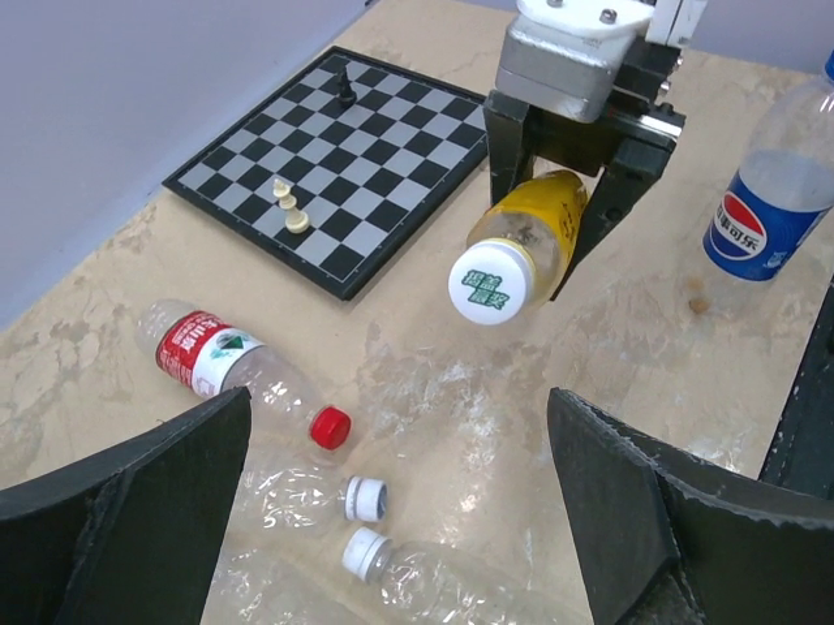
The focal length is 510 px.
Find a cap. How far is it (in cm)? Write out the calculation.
Pixel: (366, 543)
Endpoints: (351, 571), (374, 532)
Size in pixels = sqrt((374 - 351)^2 + (571 - 532)^2) = 45 px
Actual size ≈ 2.9 cm
Depth = focal length * actual size / size in pixels = 510 * 2.9 / 45 = 32.9 cm
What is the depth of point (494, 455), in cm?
40.7
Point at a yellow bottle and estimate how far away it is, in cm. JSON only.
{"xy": [511, 267], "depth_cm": 18.2}
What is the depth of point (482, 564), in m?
0.36
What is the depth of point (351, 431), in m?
0.43
